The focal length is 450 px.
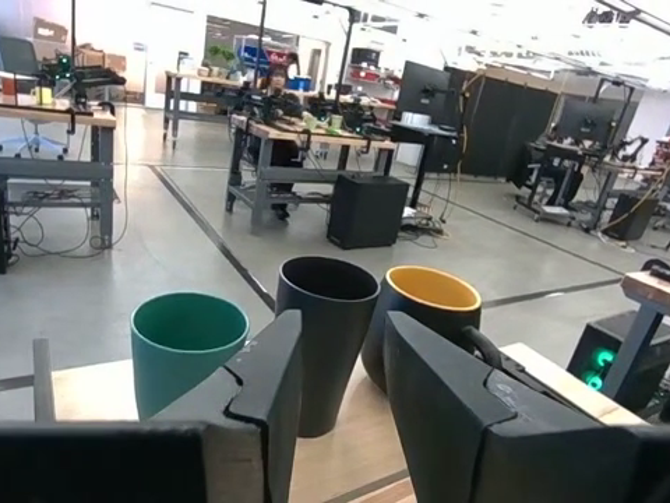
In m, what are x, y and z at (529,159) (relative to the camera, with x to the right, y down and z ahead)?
(2.723, -1.284, 6.503)

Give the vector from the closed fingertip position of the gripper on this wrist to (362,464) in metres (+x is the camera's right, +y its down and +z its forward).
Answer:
(0.017, 0.147, 0.244)

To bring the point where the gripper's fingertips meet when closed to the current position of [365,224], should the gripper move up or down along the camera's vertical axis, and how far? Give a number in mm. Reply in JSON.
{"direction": "up", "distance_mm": 257}

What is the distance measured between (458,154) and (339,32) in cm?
216.5

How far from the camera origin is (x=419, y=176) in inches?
202.05

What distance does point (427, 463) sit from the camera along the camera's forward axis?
8.0cm

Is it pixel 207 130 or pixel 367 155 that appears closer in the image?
pixel 367 155

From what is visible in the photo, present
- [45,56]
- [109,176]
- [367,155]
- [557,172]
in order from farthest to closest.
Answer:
1. [557,172]
2. [367,155]
3. [45,56]
4. [109,176]

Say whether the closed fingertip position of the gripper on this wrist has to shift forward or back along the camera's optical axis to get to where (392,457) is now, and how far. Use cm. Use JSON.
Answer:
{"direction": "forward", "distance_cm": 25.8}

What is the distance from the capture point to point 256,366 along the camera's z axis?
0.074 meters

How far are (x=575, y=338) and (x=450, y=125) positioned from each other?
106.33 inches

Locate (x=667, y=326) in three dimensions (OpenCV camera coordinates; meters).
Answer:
(1.317, 0.296, 1.852)

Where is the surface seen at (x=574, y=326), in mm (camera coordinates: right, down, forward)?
(1816, 569, 3527)

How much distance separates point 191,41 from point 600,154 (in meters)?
5.553

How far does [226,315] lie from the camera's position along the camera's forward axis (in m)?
0.331

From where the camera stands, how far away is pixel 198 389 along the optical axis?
66mm

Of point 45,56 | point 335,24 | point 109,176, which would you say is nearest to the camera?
point 109,176

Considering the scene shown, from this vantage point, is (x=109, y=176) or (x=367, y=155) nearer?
(x=109, y=176)

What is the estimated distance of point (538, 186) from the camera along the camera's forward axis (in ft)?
21.424

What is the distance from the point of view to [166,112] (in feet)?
19.708

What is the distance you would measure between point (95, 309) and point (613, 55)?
253.28 inches

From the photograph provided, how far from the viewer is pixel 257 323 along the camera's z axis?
2.570 m

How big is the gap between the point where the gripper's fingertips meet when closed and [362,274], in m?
0.256

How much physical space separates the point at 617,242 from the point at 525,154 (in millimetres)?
1677

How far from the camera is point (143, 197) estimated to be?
13.741 feet

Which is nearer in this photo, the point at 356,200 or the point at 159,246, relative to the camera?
the point at 159,246

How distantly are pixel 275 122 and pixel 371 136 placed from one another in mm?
994
